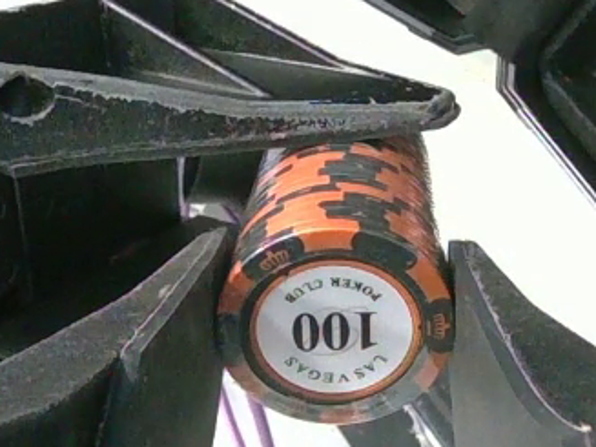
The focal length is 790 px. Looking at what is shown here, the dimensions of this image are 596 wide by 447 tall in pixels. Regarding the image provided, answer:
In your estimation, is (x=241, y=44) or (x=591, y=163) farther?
(x=591, y=163)

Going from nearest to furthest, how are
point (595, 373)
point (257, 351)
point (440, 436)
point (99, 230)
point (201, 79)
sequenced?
point (595, 373)
point (257, 351)
point (201, 79)
point (99, 230)
point (440, 436)

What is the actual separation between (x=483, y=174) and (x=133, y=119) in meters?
0.292

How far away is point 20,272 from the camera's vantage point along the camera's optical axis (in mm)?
183

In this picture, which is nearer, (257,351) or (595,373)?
(595,373)

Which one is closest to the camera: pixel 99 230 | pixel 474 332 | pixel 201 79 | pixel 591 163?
pixel 474 332

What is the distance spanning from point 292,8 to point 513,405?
47.1 centimetres

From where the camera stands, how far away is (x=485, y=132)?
0.408 metres

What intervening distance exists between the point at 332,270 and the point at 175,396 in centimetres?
3.2

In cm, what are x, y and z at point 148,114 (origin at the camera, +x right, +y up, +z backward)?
(-2.7, 2.0, -14.6)

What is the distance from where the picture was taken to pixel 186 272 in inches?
4.82

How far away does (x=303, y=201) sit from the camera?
133mm

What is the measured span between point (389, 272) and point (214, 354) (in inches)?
1.26

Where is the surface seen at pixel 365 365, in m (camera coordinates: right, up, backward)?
(0.011, -0.023, -0.133)

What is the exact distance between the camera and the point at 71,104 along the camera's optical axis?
5.62 inches

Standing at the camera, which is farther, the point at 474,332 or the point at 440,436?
the point at 440,436

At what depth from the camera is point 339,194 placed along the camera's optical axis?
133mm

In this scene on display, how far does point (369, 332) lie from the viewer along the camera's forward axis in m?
0.131

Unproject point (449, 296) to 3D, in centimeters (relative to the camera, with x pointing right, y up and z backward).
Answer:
(2.4, -1.2, -12.7)

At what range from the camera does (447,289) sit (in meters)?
0.127

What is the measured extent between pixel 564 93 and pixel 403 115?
20.5cm

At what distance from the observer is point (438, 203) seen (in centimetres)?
43.2

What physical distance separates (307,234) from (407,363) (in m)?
0.029
